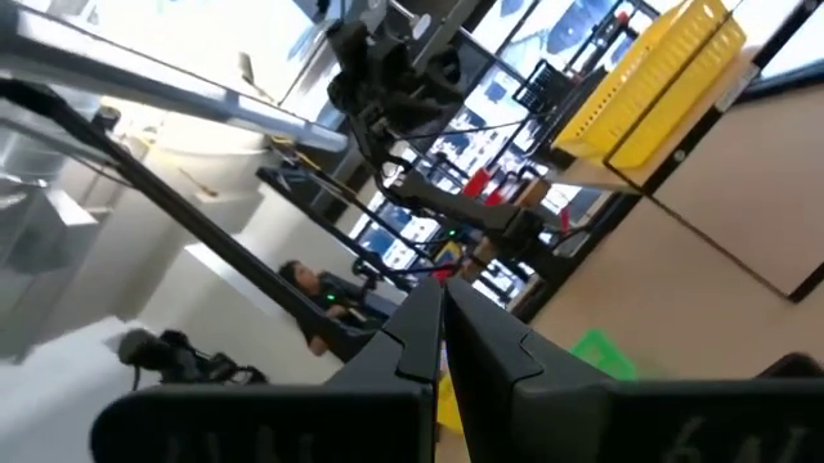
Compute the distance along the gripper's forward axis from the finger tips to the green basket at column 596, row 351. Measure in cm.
Approx. 26.0 centimeters.
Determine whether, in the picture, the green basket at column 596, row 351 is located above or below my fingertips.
Below.
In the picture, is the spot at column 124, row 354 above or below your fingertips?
Below.
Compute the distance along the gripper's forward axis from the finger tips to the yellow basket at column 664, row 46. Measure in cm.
Approx. 24.3 centimeters.
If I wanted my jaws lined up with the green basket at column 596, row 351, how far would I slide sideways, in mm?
Right: 179 millimeters.
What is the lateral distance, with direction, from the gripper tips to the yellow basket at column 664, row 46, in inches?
Right: 7.0 inches.
